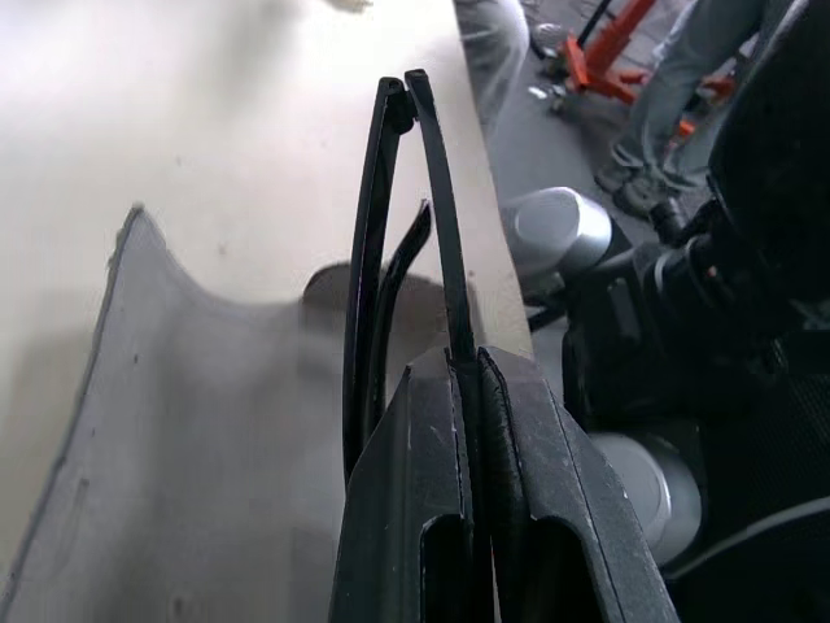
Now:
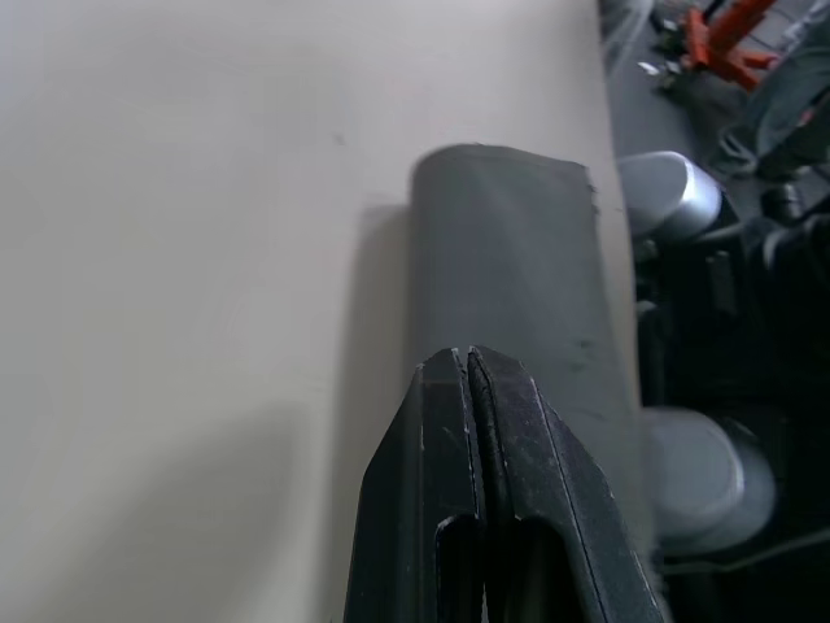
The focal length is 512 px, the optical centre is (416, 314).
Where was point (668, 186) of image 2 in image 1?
[563, 221]
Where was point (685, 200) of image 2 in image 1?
[581, 232]
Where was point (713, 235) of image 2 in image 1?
[611, 262]
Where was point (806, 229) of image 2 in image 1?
[686, 252]
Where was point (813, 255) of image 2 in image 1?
[695, 276]
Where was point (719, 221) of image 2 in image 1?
[613, 247]
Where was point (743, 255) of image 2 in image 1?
[638, 280]
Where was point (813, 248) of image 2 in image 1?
[694, 270]
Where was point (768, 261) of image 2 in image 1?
[659, 285]
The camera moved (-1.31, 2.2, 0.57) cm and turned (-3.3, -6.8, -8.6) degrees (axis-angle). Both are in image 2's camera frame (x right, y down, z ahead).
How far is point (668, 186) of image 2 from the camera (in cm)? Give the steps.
In image 1: (563, 221)
Lens distortion: small
With the camera's turn undone = (563, 221) rotated by (3.3, 6.8, 8.6) degrees = (649, 215)
Shift in y = 215 - 186 = 29 px
Pixels from centre = 215 - 314 = -99 px
Depth = (focal length * move down - pixels from centre * move ahead) / shift = (512 * 2.2 - (-99) * 0.57) / 29 = (1126.4 - (-56.43)) / 29 = 1182.83 / 29 = 40.8 cm
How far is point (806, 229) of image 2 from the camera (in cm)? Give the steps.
In image 1: (686, 252)
Lens distortion: small
With the camera's turn undone = (686, 252) rotated by (3.3, 6.8, 8.6) degrees = (781, 266)
Shift in y = 266 - 229 = 37 px
Pixels from centre = 266 - 314 = -48 px
Depth = (focal length * move down - pixels from centre * move ahead) / shift = (512 * 2.2 - (-48) * 0.57) / 37 = (1126.4 - (-27.36)) / 37 = 1153.76 / 37 = 31.2 cm
